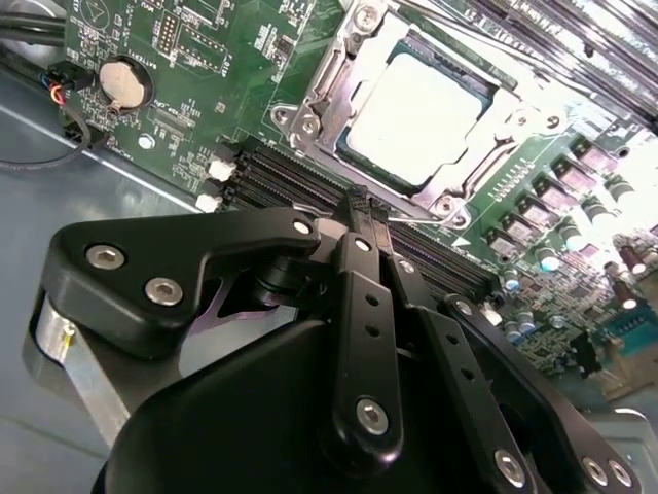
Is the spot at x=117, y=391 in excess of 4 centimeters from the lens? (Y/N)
Y

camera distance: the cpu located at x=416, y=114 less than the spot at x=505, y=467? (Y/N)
N

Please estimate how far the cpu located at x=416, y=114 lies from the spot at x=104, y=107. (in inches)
About 5.6 inches

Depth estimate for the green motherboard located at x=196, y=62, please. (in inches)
About 6.6 inches

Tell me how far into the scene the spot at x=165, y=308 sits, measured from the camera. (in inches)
About 2.7 inches

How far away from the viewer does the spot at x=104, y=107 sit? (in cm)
About 18.9 centimeters

